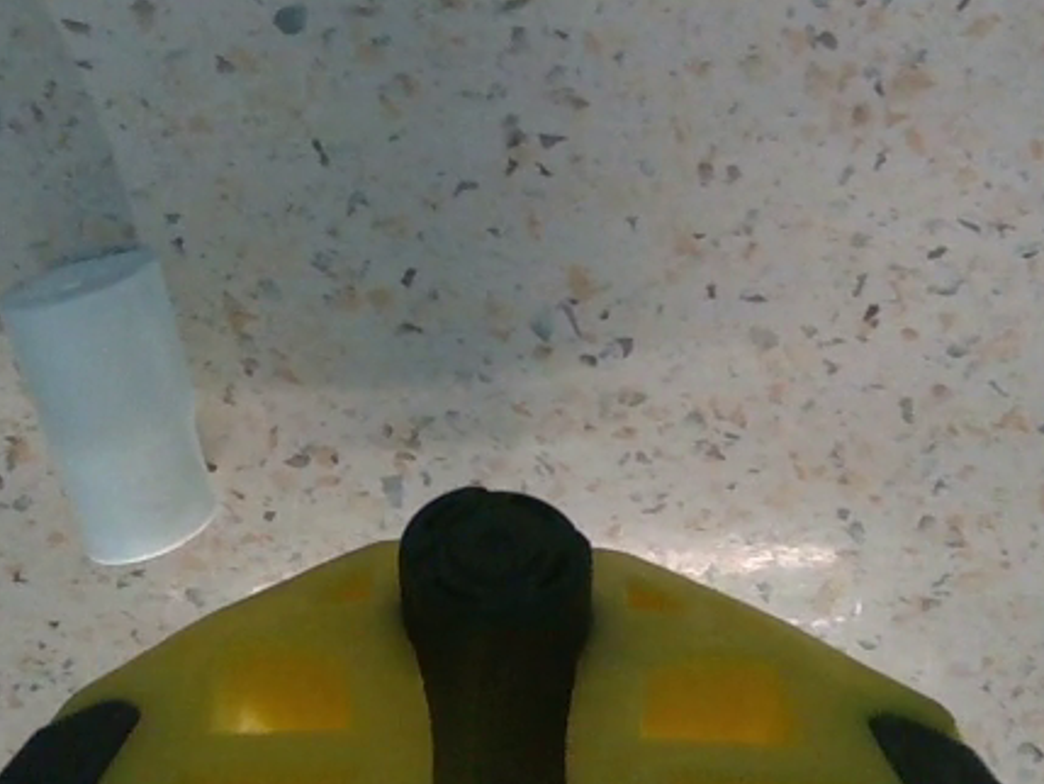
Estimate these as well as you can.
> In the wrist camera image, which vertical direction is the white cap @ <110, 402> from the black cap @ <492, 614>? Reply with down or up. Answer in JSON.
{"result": "up"}
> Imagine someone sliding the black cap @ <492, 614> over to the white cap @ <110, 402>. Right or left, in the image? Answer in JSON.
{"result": "left"}
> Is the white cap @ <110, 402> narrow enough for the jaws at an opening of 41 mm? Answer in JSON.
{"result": true}
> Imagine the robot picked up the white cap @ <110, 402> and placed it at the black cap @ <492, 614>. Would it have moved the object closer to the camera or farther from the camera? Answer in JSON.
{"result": "closer"}
